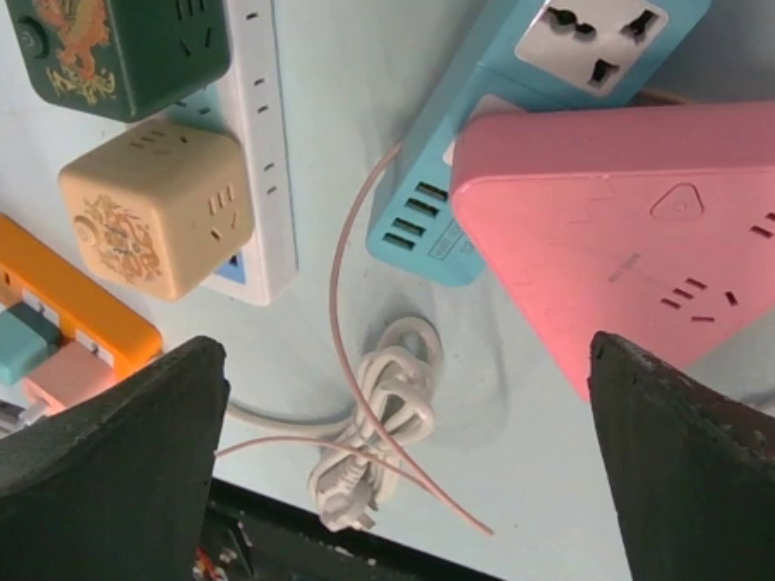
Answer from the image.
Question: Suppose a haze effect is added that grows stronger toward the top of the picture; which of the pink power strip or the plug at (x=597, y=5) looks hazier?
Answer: the plug

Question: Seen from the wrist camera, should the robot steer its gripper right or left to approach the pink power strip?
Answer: right

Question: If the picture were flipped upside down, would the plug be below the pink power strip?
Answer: yes

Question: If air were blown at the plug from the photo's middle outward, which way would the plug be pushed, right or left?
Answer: right

